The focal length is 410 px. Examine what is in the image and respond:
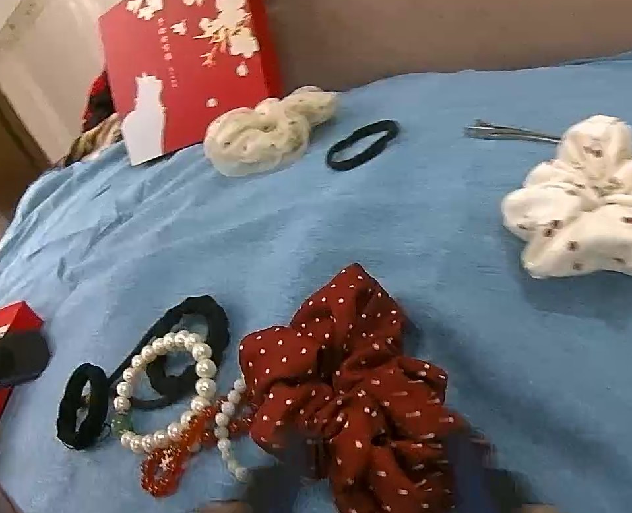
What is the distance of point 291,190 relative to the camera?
0.28 m

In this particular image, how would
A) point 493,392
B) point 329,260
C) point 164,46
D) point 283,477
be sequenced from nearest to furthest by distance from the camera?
point 283,477 → point 493,392 → point 329,260 → point 164,46

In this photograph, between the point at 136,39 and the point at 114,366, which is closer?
the point at 114,366

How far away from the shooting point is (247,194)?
305mm

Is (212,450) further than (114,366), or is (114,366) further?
(114,366)

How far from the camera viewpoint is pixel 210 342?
0.656 ft

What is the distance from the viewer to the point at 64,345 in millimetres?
275

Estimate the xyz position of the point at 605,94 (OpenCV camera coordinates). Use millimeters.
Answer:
(222, -145, 249)

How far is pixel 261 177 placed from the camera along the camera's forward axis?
31.9 centimetres

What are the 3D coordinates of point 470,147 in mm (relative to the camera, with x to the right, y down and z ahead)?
(96, -73, 242)

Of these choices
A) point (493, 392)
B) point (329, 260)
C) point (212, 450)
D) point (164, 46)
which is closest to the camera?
point (493, 392)

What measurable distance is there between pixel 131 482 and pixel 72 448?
0.220 ft

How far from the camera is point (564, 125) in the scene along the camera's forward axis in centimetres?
22.9

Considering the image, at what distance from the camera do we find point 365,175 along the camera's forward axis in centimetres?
25.7

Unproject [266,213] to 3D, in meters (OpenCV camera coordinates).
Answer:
(-0.032, -0.028, 0.266)

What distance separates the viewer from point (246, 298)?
8.52 inches

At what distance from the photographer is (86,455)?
0.19m

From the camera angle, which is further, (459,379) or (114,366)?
(114,366)

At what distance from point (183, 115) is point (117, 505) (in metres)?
0.42

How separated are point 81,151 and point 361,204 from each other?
71.5 cm

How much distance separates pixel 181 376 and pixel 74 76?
116.4 centimetres

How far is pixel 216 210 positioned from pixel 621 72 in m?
0.38

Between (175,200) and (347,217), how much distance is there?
0.20 metres
